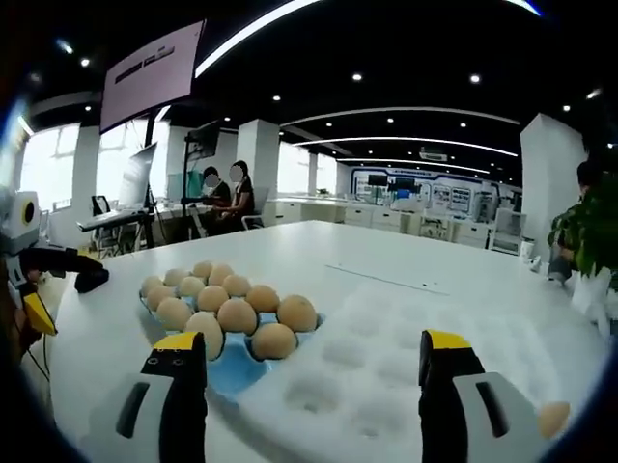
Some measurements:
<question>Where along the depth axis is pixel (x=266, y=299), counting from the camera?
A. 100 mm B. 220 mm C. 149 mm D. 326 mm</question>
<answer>B</answer>
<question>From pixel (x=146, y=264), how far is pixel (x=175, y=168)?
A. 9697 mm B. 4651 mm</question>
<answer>B</answer>
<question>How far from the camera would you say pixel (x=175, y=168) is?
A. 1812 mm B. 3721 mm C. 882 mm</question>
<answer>B</answer>
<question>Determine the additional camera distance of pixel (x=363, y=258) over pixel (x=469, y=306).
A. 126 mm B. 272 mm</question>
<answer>B</answer>
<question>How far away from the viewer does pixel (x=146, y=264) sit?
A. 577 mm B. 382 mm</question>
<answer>B</answer>
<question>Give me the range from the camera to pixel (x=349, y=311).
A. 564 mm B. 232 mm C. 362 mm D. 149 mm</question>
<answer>B</answer>
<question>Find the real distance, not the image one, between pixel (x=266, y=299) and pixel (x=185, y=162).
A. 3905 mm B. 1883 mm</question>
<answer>B</answer>
